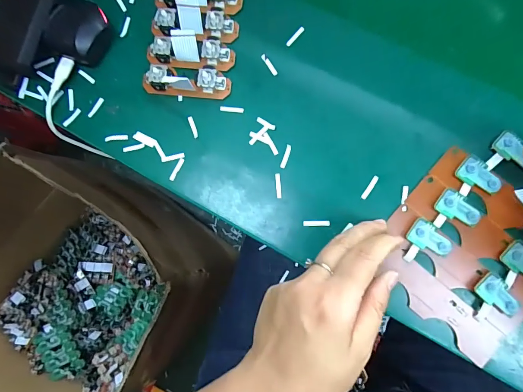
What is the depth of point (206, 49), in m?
0.278
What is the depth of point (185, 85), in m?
0.280
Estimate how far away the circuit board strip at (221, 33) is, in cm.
29.1
